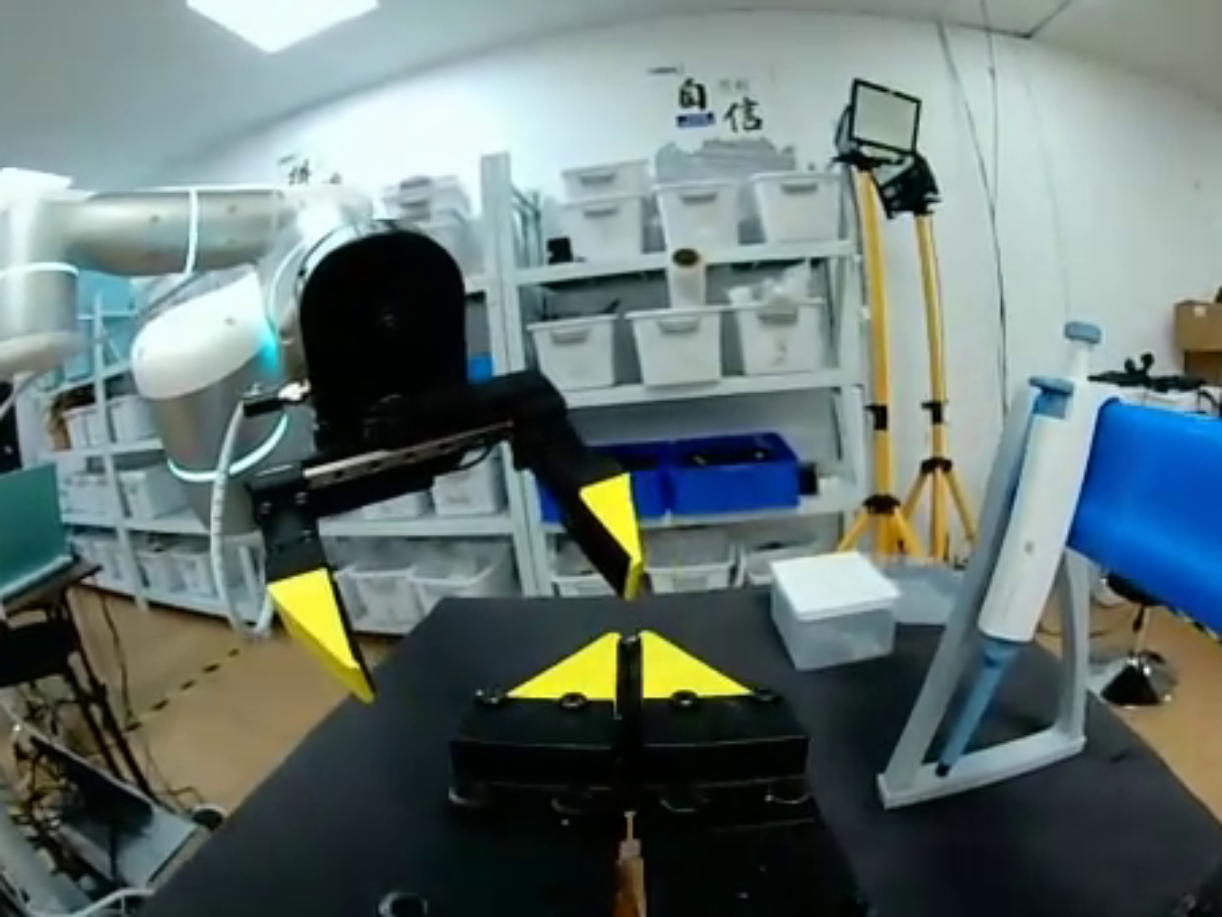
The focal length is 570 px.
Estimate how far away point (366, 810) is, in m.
0.322
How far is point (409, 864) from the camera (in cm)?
27.4
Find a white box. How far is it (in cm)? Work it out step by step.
Position in the image: (679, 342)
Opposite edges: (638, 349), (719, 343)
Size in pixels = sqrt((719 - 638)^2 + (349 - 343)^2) = 81 px
Real size: about 24.8 cm
Distance from the camera = focal length * real size / size in pixels = 570 * 24.8 / 81 = 174.5 cm
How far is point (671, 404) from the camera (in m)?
2.361
